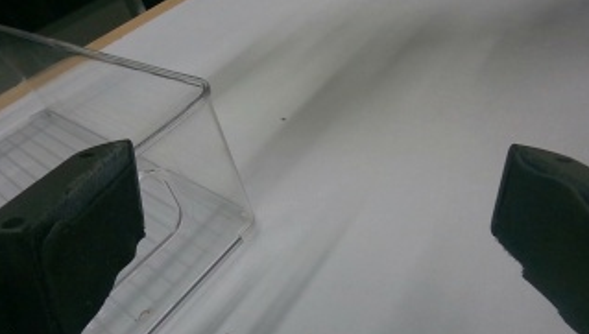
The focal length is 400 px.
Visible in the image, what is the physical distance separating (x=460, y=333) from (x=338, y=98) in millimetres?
165

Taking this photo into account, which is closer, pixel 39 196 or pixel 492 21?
pixel 39 196

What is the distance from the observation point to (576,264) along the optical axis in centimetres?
7.4

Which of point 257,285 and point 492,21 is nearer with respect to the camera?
point 257,285

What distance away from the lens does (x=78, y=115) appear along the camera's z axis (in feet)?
0.934

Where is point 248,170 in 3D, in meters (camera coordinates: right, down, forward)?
(-0.027, 0.002, 0.230)

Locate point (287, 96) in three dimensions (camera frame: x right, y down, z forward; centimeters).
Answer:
(-0.5, -4.9, 28.1)

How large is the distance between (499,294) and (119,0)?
201.0cm

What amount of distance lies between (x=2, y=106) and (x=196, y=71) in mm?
177

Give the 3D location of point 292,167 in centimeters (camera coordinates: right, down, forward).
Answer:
(-0.1, 0.0, 22.5)

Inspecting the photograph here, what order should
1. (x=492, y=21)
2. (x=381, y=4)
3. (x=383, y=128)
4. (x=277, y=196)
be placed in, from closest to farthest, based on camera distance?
1. (x=277, y=196)
2. (x=383, y=128)
3. (x=492, y=21)
4. (x=381, y=4)

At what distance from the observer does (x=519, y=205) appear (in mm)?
86

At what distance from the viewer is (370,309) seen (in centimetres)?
15.4

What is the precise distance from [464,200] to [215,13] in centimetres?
35.0

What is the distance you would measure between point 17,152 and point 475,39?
1.138 ft

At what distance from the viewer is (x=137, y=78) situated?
17.8 centimetres

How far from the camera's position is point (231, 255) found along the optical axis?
0.186 metres

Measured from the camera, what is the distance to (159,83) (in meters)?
0.169

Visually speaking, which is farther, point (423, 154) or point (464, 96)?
point (464, 96)

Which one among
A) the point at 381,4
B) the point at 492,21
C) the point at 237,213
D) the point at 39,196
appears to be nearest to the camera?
the point at 39,196

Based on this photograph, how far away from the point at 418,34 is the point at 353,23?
6.1 centimetres

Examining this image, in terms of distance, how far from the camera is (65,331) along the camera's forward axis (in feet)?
0.218

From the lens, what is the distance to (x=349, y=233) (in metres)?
0.183
